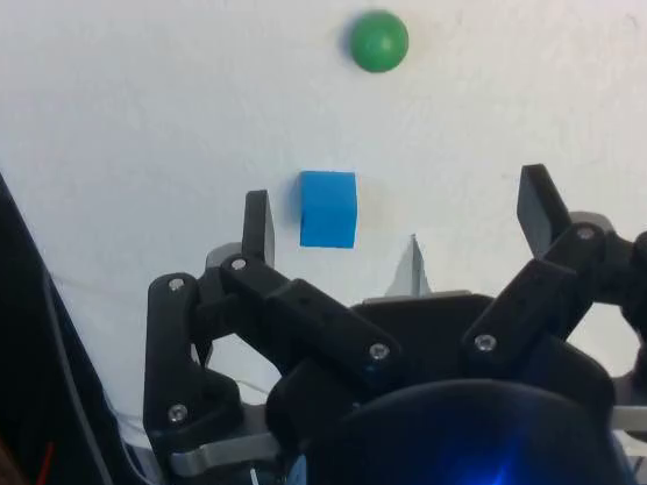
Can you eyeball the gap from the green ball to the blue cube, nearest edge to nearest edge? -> 5 inches
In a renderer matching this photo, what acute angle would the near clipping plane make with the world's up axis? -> 48 degrees
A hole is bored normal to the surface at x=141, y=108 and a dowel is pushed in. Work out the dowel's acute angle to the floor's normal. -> 0 degrees
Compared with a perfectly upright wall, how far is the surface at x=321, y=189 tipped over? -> 1 degree
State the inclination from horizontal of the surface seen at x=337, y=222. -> 1 degree
